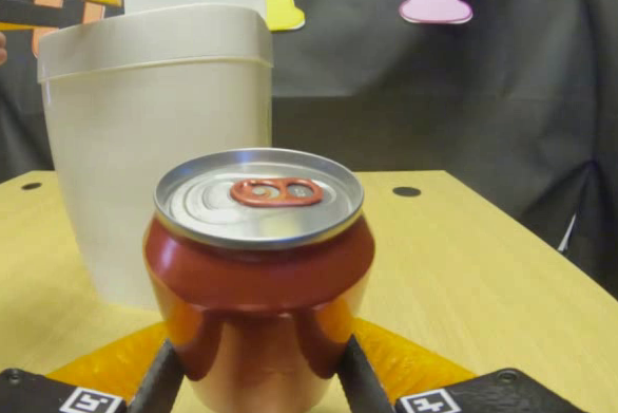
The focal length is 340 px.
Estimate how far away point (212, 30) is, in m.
0.22
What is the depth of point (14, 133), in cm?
86.0
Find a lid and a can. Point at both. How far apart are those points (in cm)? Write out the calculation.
Lid: at (257, 199), depth ≈ 8.8 cm
Can: at (257, 241), depth ≈ 7.1 cm
Gap across the image ≈ 0.9 cm
Depth gap = 8.8 − 7.1 = 1.7 cm
Distance = √(gap across the image² + depth gap²) = √(0.9² + 1.7²) = 1.9 cm
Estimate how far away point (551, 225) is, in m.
0.63
